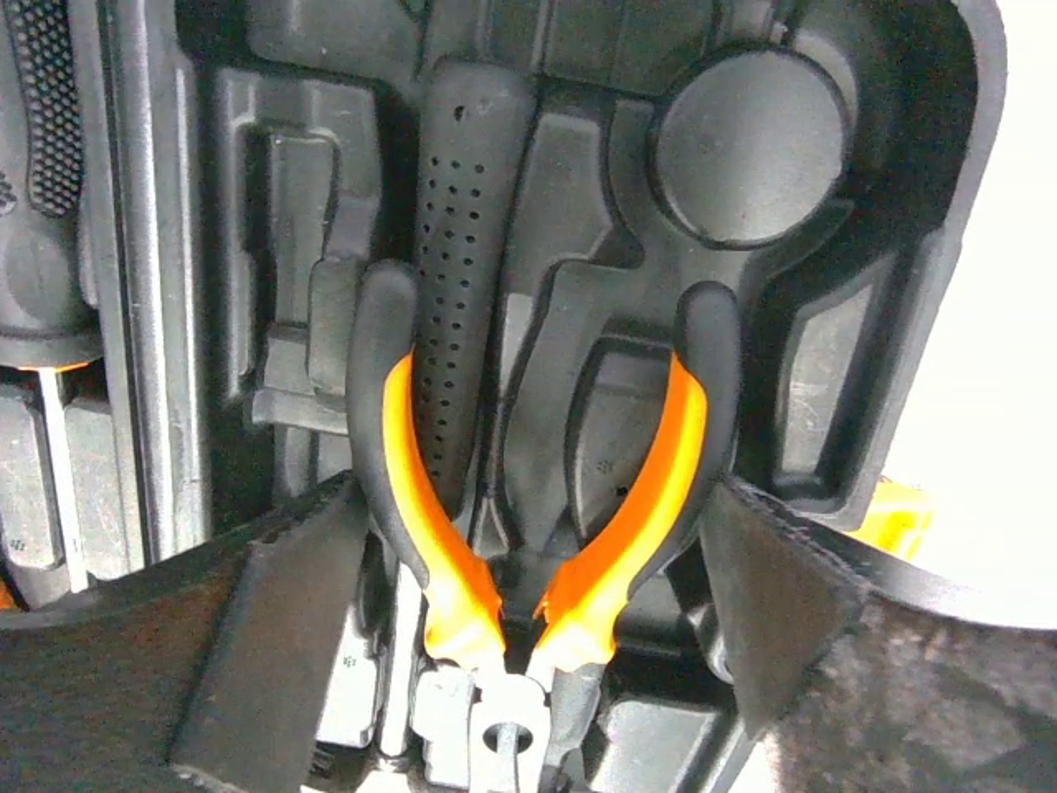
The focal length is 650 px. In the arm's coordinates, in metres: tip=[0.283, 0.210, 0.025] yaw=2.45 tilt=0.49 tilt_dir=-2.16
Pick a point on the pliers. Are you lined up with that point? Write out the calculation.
Pliers: pixel (592, 587)
Going straight down, the gripper lands at: (534, 464)
Offset right in the picture: about 0.014 m
Offset up in the picture: about -0.012 m
Picture right, in the arm's axes = (cos(yaw), sin(yaw)) = (cos(2.45), sin(2.45)) = (-0.770, 0.638)
Picture up, in the arm's axes = (-sin(yaw), cos(yaw)) = (-0.638, -0.770)
Move = offset right * picture right + offset up * picture up = 0.014 * (-0.770, 0.638) + (-0.012) * (-0.638, -0.770) = (-0.003, 0.018) m
Target = tip + move = (0.283, 0.210) + (-0.003, 0.018) = (0.280, 0.228) m
Length of the move = sqrt((-0.003)^2 + 0.018^2) = 0.018 m
Lined up (within 0.02 m)? 0.018 < 0.02, so yes
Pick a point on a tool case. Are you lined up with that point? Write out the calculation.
Tool case: pixel (567, 164)
Going straight down, the gripper lands at: (534, 464)
Offset right in the picture: about 0.007 m
Offset up in the picture: about 0.070 m
Picture right, in the arm's axes = (cos(yaw), sin(yaw)) = (cos(2.45), sin(2.45)) = (-0.770, 0.638)
Picture up, in the arm's axes = (-sin(yaw), cos(yaw)) = (-0.638, -0.770)
Move = offset right * picture right + offset up * picture up = 0.007 * (-0.770, 0.638) + 0.070 * (-0.638, -0.770) = (-0.050, -0.049) m
Target = tip + move = (0.283, 0.210) + (-0.050, -0.049) = (0.233, 0.161) m
Length of the move = sqrt((-0.050)^2 + (-0.049)^2) = 0.070 m
Lined up (within 0.02 m)? 0.070 >= 0.02, so no
